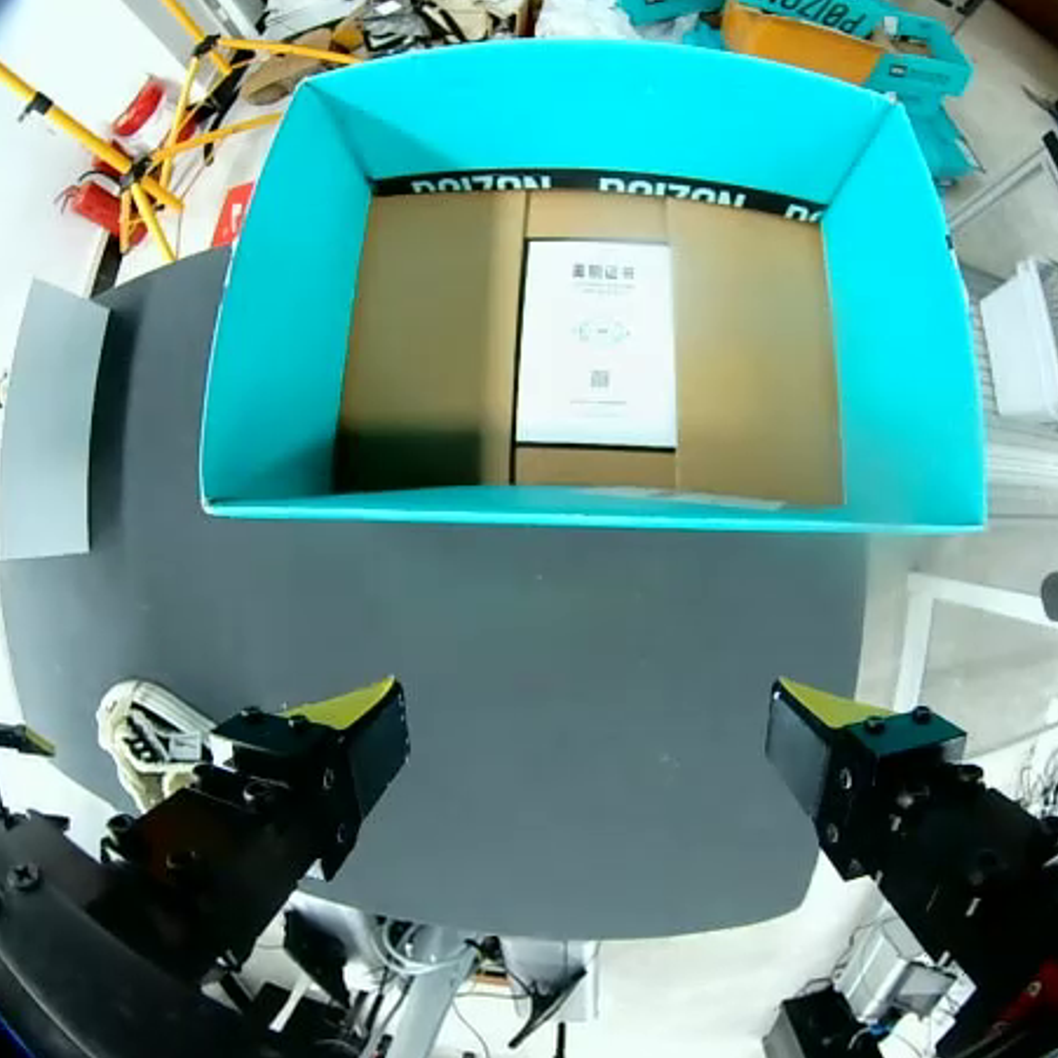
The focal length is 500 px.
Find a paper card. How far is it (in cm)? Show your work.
Location: (599, 343)
Edge pixels: (519, 341), (674, 346)
Size in pixels = sqrt((674 - 519)^2 + (346 - 341)^2) = 155 px
True size ≈ 11.5 cm
Depth = focal length * true size / size in pixels = 500 * 11.5 / 155 = 37.1 cm
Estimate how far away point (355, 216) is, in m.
0.315
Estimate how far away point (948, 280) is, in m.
0.207
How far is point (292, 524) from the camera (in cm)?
34.6
